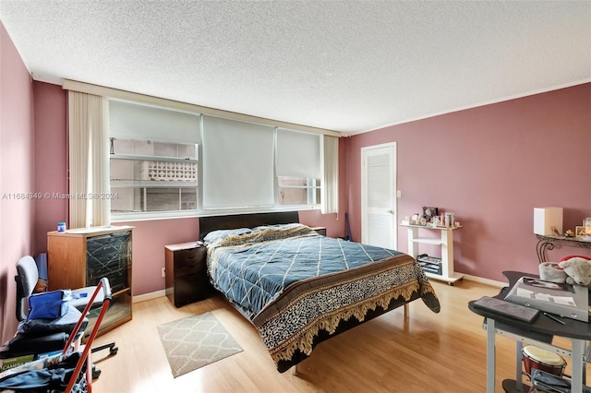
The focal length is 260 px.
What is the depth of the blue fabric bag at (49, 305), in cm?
180.8
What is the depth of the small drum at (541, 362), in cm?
159.8
